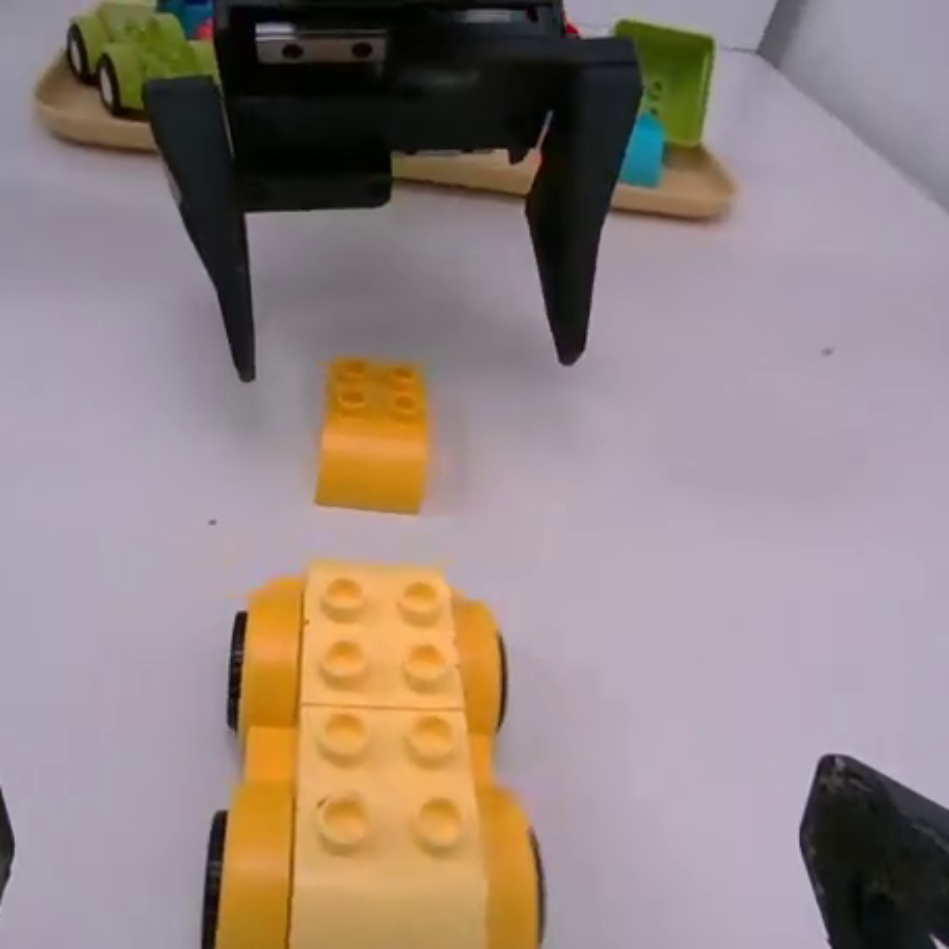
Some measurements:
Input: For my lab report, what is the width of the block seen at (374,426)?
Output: Approximately 3.2 cm
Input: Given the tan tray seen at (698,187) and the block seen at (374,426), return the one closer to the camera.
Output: The block
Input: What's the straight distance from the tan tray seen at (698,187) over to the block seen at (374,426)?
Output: Approximately 32.4 cm
